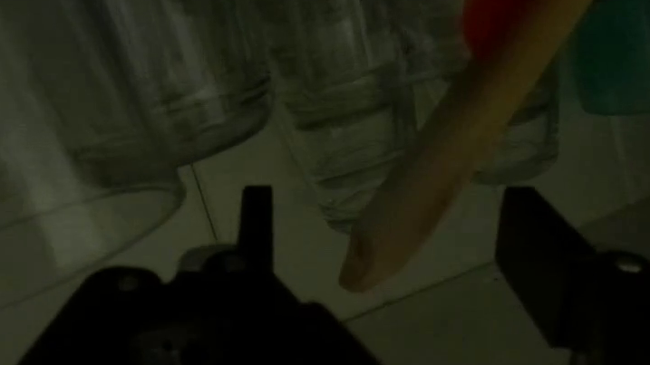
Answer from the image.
Seen from the camera, point (x=322, y=282) lies at a depth of 373 mm.
In the real scene, point (x=113, y=171) and point (x=189, y=131) are separated by 27 mm, point to point.
The estimated depth of point (x=14, y=124) from the camera is 156 mm.
Of the wooden spoon at (x=494, y=94) and point (x=261, y=123), nearest the camera position is the wooden spoon at (x=494, y=94).
Out of point (x=538, y=112) and point (x=189, y=131), the one further from the camera is point (x=538, y=112).
Point (x=113, y=171) lies at roughly 174 mm from the camera.
